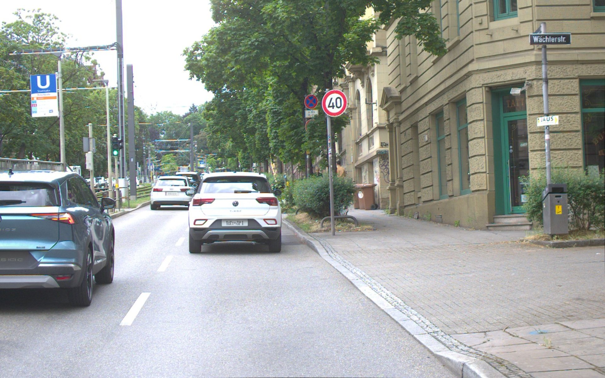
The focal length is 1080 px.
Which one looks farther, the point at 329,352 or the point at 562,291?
the point at 562,291

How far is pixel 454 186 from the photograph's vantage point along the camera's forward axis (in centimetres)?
2877

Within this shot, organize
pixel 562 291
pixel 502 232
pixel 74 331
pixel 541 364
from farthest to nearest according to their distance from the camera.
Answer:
pixel 502 232, pixel 562 291, pixel 74 331, pixel 541 364

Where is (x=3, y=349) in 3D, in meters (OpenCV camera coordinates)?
(-2.62, 1.44, 9.52)

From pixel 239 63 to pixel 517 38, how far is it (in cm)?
730

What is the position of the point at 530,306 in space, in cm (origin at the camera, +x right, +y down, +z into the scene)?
(244, 127, 1146)

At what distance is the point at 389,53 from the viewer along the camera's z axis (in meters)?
38.7

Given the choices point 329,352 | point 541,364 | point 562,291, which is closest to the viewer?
point 541,364

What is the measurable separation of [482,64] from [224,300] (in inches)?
492

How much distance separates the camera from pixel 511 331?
9960mm

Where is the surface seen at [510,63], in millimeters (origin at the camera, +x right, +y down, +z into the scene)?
(4517, -2602, 23222)

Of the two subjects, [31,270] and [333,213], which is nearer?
[31,270]

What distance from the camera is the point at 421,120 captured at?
103 feet

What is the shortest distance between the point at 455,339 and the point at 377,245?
1104 centimetres

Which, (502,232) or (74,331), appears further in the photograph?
(502,232)

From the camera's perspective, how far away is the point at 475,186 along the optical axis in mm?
26151

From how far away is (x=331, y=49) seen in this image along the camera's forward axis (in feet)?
86.4

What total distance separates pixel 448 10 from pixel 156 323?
18898mm

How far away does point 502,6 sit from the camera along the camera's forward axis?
23.7 m

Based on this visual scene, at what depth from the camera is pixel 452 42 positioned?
940 inches

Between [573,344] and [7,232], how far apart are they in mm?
5676

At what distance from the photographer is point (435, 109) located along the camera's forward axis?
29.3 meters

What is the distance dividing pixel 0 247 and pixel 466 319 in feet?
15.7
